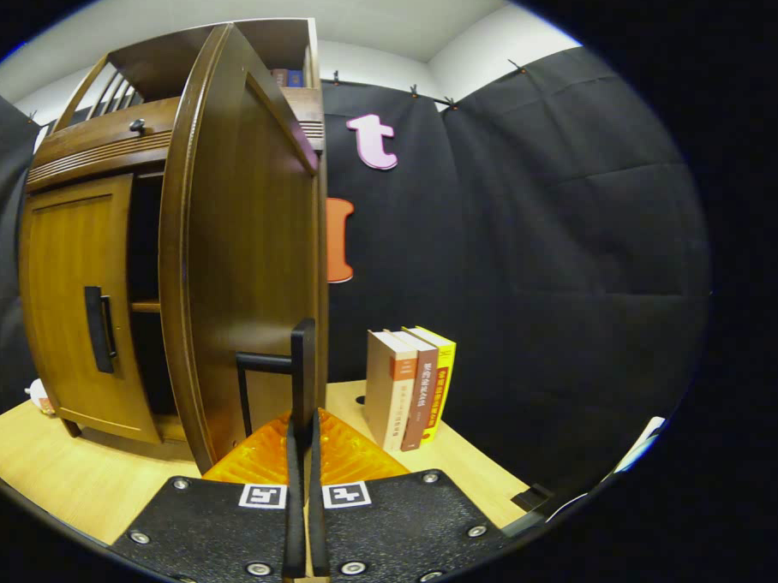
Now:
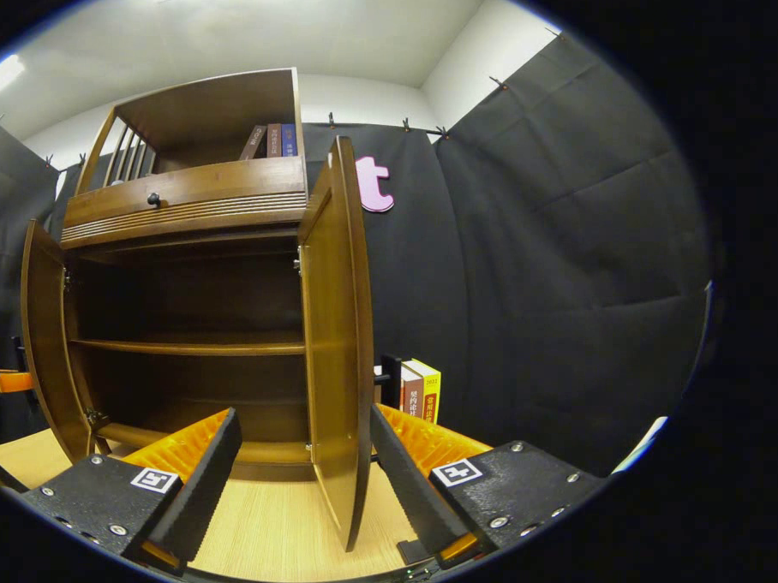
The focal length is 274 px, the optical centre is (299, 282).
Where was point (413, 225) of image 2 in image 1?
[416, 188]
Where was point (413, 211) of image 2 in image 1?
[417, 174]
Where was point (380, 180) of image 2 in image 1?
[384, 138]
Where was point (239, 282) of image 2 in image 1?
hidden
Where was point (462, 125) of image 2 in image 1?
[472, 98]
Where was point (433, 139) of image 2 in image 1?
[440, 107]
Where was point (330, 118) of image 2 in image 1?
[335, 76]
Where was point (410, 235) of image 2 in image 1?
[413, 198]
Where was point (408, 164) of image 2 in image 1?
[413, 128]
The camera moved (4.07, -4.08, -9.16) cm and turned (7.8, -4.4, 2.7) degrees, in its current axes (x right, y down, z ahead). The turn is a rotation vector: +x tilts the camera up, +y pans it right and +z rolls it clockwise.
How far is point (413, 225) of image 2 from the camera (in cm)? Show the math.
Match in image 1: (416, 188)
Lens distortion: too large to triangulate
Estimated depth ≈ 107.0 cm
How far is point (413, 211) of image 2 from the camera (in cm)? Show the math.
Match in image 1: (417, 174)
Lens distortion: too large to triangulate
Estimated depth ≈ 108.0 cm
